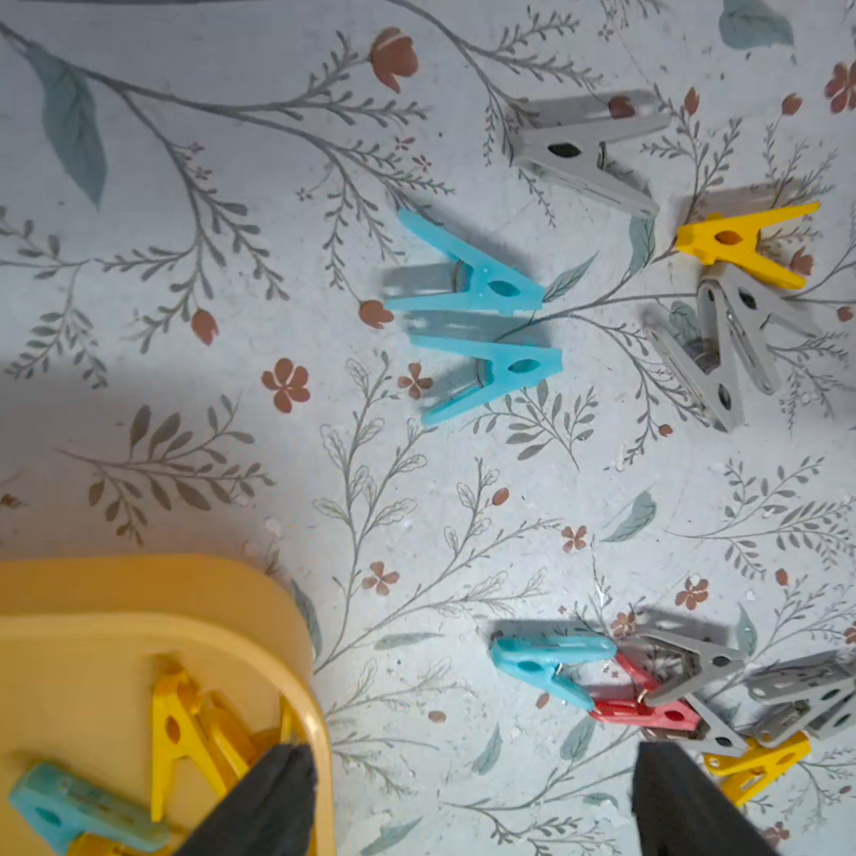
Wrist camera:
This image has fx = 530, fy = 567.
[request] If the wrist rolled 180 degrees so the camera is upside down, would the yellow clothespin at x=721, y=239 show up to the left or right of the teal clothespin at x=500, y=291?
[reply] left
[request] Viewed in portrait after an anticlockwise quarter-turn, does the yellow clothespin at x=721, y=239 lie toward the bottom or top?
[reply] top
